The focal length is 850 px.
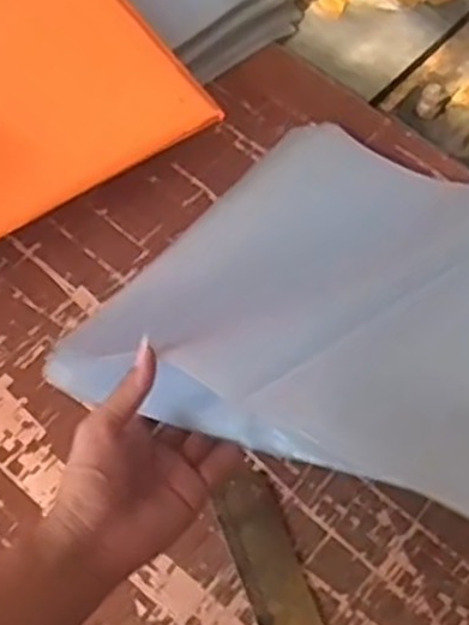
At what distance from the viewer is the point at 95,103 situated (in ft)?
2.419

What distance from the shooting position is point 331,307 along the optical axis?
0.565 meters

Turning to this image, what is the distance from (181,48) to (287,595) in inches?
19.71

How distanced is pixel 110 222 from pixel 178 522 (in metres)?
0.315

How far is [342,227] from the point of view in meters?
0.650

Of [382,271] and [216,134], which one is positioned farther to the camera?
[216,134]

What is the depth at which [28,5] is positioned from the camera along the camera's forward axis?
2.567ft

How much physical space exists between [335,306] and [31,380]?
0.259 meters

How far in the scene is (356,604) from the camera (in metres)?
0.607

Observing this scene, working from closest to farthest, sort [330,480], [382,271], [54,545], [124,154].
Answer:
[54,545] < [382,271] < [330,480] < [124,154]

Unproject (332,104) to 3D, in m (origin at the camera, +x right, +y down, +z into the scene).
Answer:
(0.093, -0.197, 0.844)

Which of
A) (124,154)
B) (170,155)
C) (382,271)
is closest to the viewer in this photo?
(382,271)

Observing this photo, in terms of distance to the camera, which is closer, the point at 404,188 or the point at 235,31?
the point at 404,188

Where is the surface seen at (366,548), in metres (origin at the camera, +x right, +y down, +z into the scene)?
(0.097, 0.175, 0.629)

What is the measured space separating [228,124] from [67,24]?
0.170 meters

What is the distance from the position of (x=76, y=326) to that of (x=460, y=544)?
13.48 inches

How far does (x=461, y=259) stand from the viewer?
0.600 meters

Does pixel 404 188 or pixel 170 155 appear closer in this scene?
pixel 404 188

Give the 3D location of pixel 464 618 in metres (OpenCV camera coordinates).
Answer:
(0.165, 0.220, 0.609)

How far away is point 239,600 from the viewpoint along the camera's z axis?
1.972 feet

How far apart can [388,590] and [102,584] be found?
23.2 cm

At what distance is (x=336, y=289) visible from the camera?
581 millimetres

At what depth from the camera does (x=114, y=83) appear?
0.749 meters
